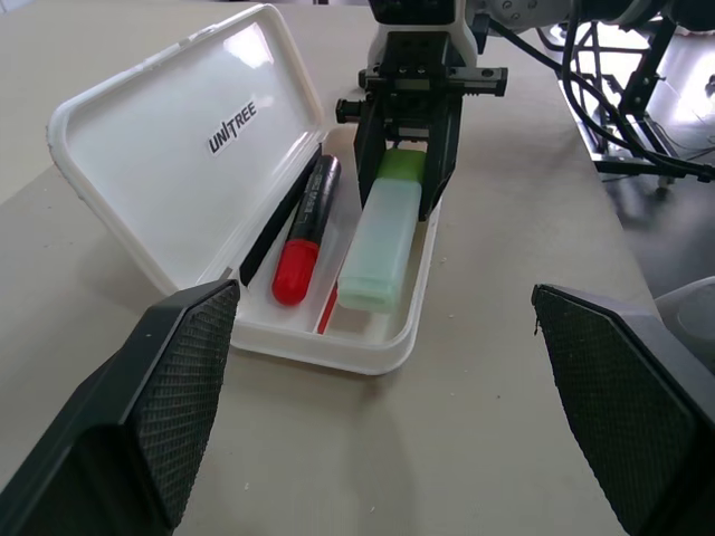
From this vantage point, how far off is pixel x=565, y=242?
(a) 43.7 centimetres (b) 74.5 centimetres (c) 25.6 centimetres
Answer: (c)
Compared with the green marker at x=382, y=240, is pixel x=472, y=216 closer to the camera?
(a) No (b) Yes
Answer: (a)
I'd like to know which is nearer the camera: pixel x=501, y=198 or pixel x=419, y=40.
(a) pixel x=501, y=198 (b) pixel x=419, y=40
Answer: (b)
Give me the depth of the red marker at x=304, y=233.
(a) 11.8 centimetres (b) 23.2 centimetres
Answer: (b)
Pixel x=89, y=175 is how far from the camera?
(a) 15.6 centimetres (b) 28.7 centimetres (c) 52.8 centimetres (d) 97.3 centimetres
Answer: (a)
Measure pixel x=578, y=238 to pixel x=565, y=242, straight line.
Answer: 1.0 centimetres
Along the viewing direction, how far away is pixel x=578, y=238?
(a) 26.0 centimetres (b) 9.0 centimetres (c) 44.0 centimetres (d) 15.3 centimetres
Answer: (a)
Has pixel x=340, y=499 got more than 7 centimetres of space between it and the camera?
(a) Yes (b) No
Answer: (a)
